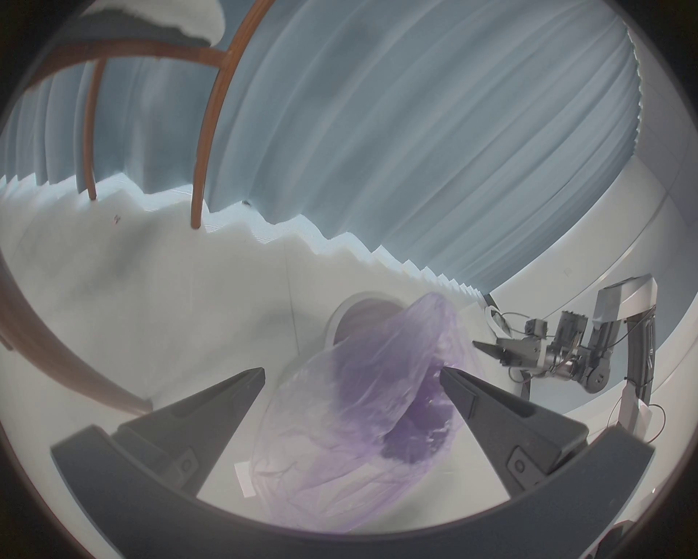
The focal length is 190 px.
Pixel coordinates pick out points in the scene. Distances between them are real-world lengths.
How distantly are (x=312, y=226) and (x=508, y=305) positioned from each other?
214.6cm

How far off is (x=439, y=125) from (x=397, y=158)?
0.213m

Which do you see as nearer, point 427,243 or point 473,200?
point 473,200

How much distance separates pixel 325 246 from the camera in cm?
67.6

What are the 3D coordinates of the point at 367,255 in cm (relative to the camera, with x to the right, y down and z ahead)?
(8.3, -10.7, 81.9)

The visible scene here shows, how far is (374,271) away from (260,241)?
1.506 feet

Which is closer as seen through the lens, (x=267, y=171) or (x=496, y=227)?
(x=267, y=171)

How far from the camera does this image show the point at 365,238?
76.7cm

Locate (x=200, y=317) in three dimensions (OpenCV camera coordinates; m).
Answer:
(-0.286, 0.073, 0.302)

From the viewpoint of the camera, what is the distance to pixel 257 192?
480 millimetres

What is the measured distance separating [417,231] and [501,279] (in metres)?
1.522

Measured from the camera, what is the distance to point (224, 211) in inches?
19.07

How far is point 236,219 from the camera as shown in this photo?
496mm

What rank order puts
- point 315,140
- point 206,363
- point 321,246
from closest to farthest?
point 206,363 < point 315,140 < point 321,246

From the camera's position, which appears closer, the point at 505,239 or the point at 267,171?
the point at 267,171

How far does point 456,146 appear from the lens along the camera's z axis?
0.481 m

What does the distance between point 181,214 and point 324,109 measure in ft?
1.462

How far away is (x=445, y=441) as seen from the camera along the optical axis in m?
0.171

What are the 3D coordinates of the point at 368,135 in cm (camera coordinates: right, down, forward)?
(5.4, -39.4, 43.5)

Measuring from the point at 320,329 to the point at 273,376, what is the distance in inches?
6.49

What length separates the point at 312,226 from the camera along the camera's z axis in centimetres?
69.0

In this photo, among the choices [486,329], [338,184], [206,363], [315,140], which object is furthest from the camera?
[486,329]

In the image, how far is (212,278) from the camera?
0.361 meters
